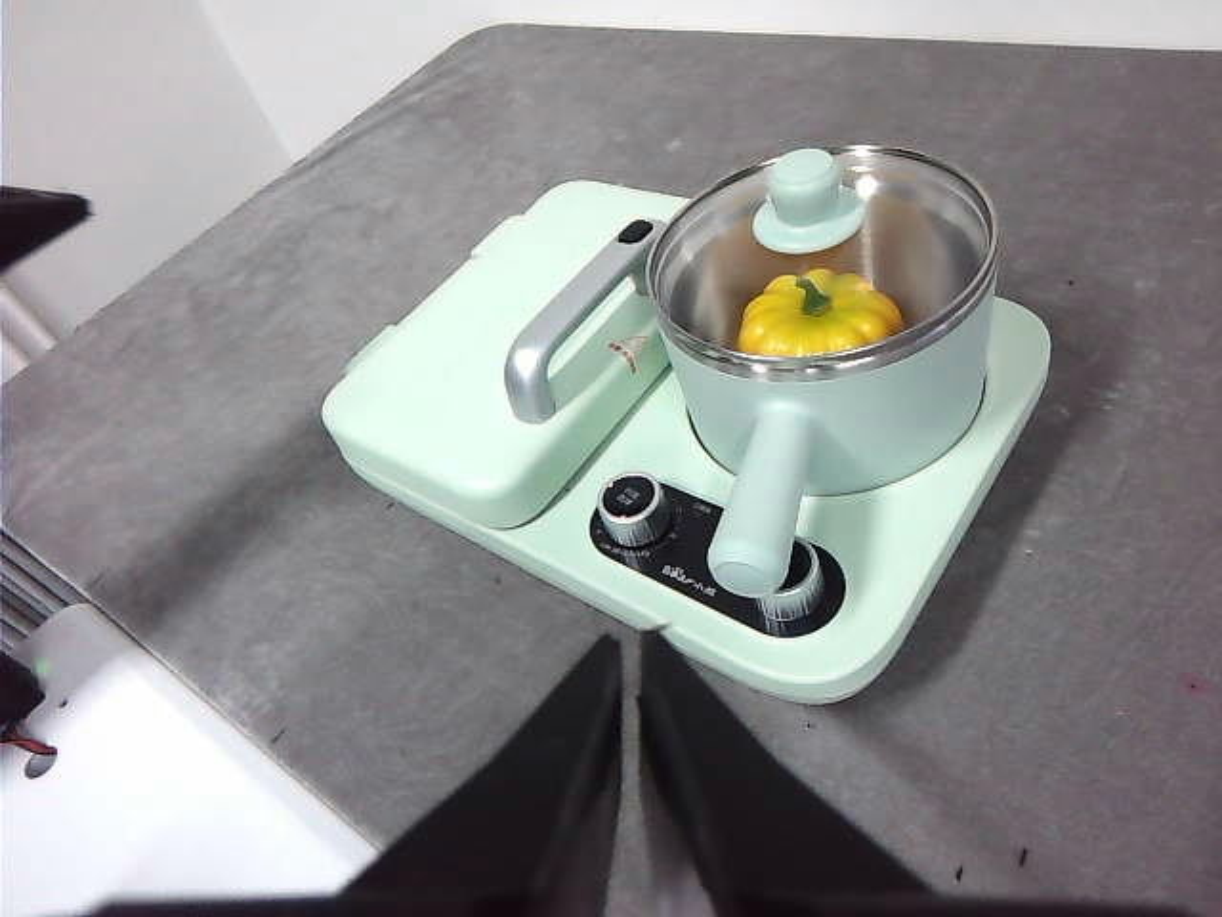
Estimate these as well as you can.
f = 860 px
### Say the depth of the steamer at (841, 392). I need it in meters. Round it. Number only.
0.36

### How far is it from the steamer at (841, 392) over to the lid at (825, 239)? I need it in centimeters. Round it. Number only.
7

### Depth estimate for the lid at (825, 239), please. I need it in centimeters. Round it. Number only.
37

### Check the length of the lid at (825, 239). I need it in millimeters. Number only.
153

